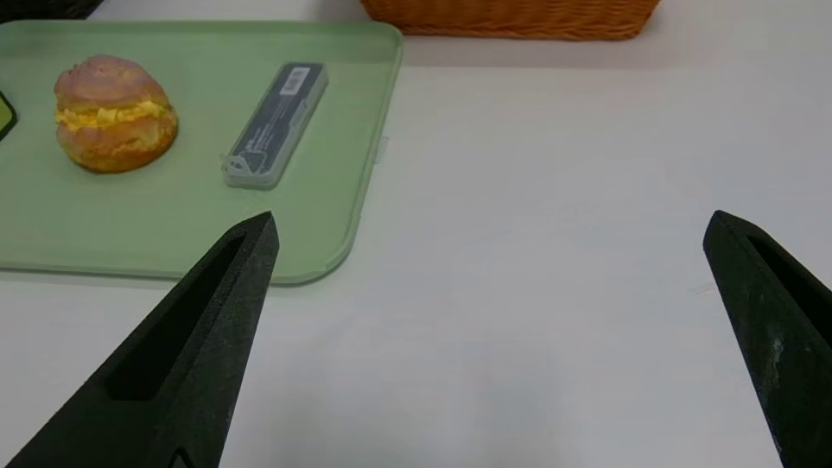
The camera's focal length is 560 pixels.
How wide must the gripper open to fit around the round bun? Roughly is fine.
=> Around 7 cm
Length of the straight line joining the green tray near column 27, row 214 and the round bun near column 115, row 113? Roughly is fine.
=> Around 9 cm
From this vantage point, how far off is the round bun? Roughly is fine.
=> Around 36 cm
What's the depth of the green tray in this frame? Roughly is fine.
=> Around 36 cm
